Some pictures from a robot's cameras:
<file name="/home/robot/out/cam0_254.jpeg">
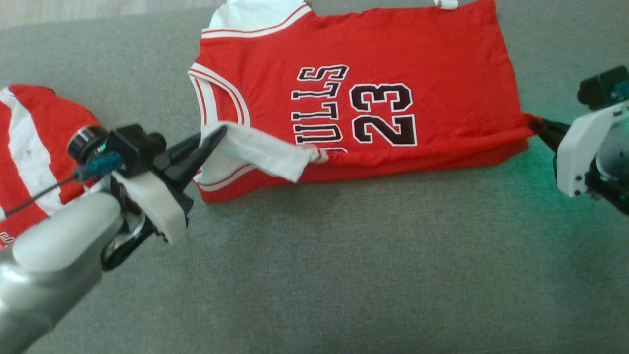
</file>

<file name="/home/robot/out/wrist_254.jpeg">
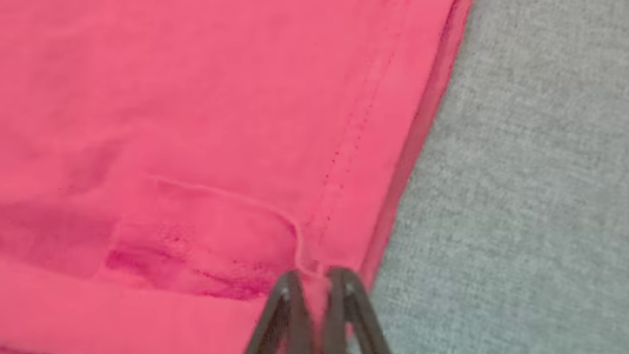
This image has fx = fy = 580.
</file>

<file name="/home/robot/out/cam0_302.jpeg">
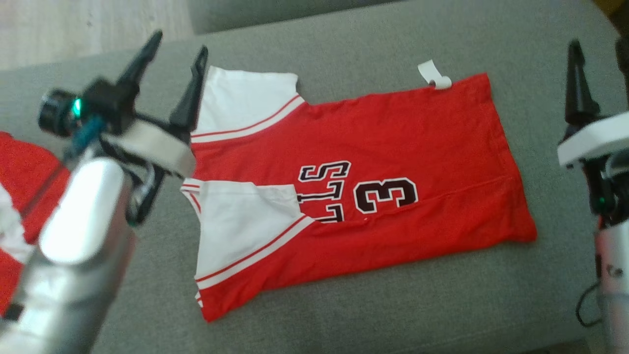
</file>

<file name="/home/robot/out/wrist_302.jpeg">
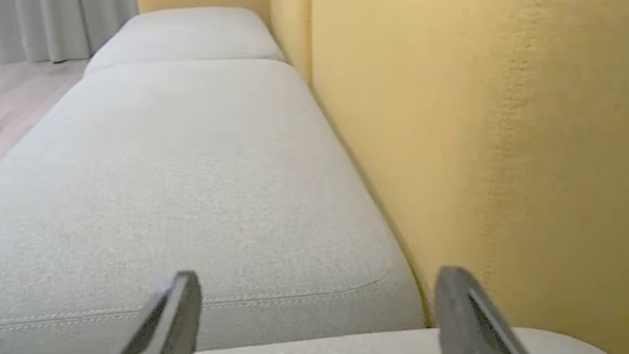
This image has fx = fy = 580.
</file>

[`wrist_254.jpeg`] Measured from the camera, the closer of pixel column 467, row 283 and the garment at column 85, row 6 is pixel column 467, row 283.
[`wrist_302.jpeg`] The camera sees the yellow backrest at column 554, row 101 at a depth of 468 mm.
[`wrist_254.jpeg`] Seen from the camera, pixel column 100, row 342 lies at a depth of 118 mm.
